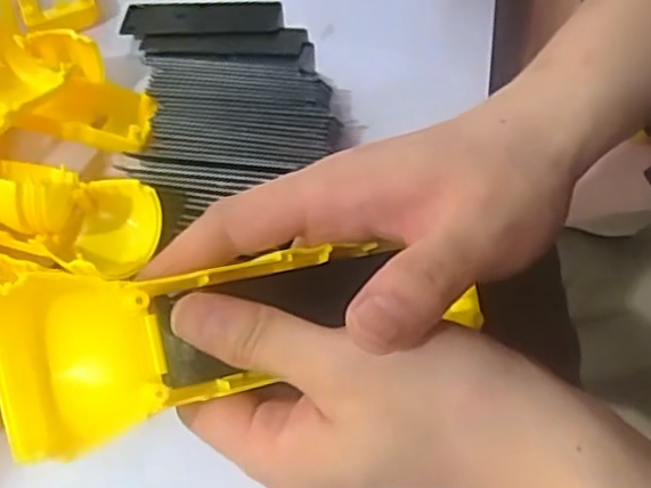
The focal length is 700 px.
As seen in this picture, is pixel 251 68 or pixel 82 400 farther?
pixel 251 68

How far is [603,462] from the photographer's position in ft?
0.63

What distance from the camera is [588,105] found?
0.785 feet

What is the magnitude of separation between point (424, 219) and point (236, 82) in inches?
8.20

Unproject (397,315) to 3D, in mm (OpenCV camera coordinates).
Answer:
(19, 20, 186)

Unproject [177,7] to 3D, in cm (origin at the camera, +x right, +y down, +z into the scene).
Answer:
(-8.8, -13.9, 44.8)

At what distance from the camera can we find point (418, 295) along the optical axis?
189mm

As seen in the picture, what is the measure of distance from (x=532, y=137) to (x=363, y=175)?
0.192ft

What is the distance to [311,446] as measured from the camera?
0.662 ft

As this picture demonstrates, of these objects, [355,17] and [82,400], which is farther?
[355,17]

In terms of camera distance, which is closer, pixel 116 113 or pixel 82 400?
pixel 82 400

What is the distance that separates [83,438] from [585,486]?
0.14 meters

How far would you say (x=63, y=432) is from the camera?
0.19m

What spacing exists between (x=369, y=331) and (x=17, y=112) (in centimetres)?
24.0

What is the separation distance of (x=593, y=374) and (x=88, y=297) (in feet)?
1.01

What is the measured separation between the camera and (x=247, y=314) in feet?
0.71

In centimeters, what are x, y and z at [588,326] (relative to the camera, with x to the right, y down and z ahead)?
(15.9, 5.1, 41.4)

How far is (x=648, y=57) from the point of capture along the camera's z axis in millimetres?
250

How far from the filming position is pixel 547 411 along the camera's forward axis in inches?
7.73

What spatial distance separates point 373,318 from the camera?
0.18 meters

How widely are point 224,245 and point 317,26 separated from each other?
244mm
